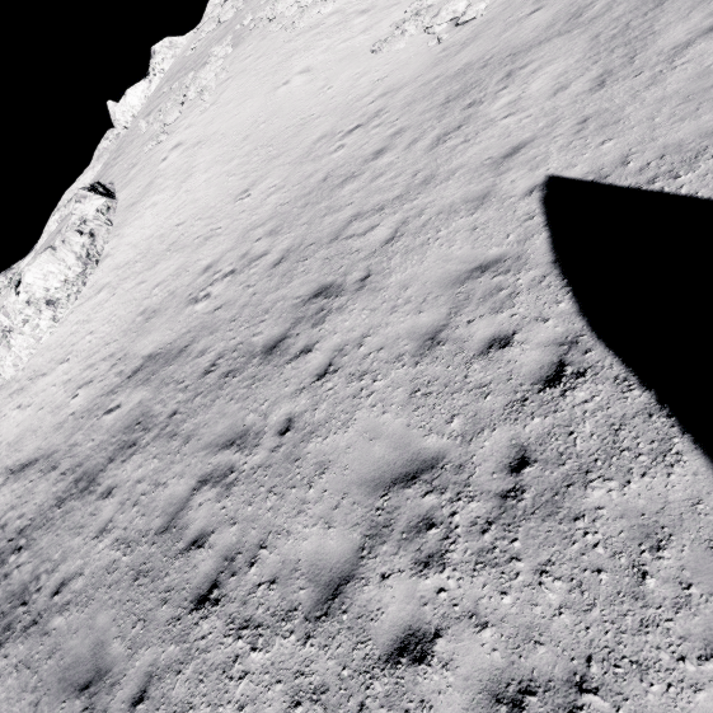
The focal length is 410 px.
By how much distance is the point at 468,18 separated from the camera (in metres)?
15.8

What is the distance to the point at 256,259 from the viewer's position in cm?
1343

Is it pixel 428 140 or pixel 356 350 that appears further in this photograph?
pixel 428 140

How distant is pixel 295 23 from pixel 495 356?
89.1 ft

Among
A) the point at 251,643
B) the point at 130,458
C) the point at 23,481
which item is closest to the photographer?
the point at 251,643

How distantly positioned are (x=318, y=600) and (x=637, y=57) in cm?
1288

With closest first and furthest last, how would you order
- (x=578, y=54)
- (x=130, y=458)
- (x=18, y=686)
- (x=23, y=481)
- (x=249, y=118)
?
(x=18, y=686), (x=130, y=458), (x=578, y=54), (x=23, y=481), (x=249, y=118)

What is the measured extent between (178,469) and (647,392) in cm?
826

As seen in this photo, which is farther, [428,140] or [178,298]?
[178,298]

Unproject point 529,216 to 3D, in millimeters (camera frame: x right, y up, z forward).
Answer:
(3336, 2716, 7936)

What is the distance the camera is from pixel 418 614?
4425mm

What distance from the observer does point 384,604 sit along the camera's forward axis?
15.3ft

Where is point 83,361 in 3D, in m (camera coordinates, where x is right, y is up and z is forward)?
(-11.36, -0.20, 16.53)

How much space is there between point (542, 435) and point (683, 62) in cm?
891

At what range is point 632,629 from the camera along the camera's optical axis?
3.54 metres

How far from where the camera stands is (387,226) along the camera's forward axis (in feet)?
34.5

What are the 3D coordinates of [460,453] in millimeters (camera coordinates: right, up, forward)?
(1363, -1268, 5433)

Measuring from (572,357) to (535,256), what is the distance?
243 cm

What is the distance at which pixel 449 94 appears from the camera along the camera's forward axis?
13.5 meters

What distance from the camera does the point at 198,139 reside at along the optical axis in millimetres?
23027

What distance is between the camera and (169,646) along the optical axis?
226 inches

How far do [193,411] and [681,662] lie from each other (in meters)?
9.13

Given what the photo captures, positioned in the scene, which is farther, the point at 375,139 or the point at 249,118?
the point at 249,118
